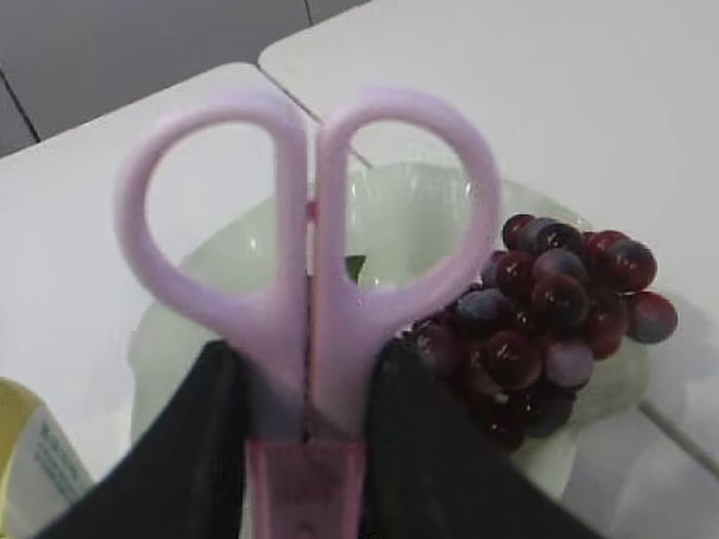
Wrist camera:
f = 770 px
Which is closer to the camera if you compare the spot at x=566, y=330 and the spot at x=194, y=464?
spot at x=194, y=464
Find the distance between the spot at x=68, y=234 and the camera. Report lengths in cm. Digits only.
54.3
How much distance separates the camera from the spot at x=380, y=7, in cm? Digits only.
73.8
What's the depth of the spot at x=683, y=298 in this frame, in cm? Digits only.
39.6
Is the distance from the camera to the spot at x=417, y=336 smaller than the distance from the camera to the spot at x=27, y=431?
No.
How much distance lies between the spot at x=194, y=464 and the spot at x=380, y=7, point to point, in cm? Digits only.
71.2
